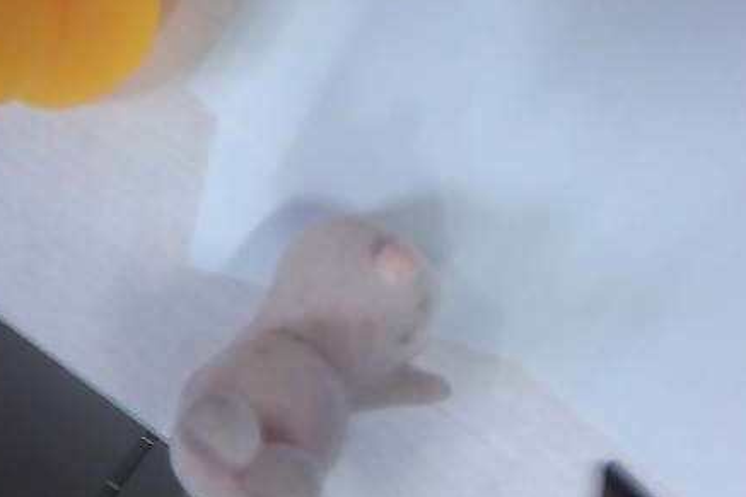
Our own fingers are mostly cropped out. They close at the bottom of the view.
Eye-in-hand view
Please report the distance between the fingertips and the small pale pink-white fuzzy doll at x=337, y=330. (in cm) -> 4.4
